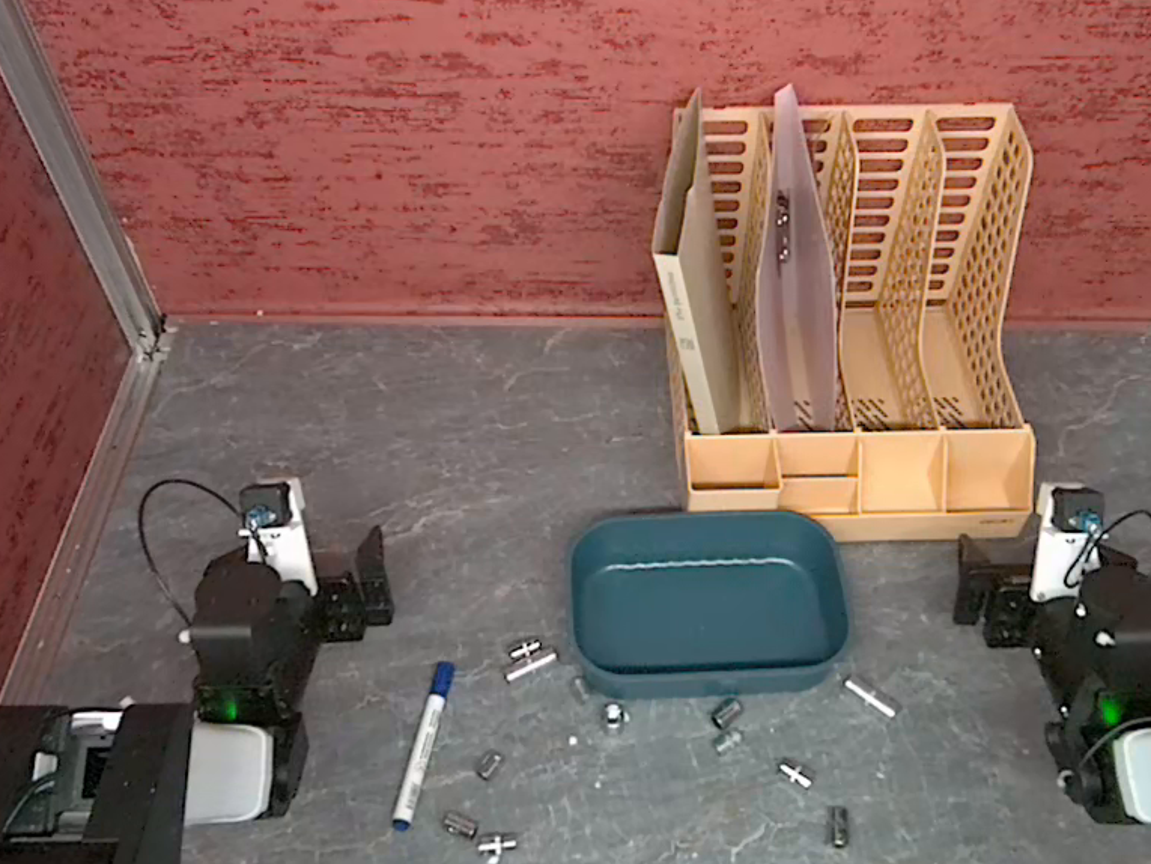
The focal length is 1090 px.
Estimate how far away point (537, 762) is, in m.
0.909
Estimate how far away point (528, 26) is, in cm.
97.9
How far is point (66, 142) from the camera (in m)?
1.057
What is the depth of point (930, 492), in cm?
104.0
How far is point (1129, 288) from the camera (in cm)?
123.1
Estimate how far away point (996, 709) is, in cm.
95.3
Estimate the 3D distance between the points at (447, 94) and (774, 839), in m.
0.726
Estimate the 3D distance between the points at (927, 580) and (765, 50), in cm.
51.7
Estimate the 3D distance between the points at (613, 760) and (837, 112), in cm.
62.9
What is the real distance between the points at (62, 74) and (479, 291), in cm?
46.0
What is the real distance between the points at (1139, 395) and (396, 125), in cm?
82.9
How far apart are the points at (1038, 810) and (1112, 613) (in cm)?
25.0
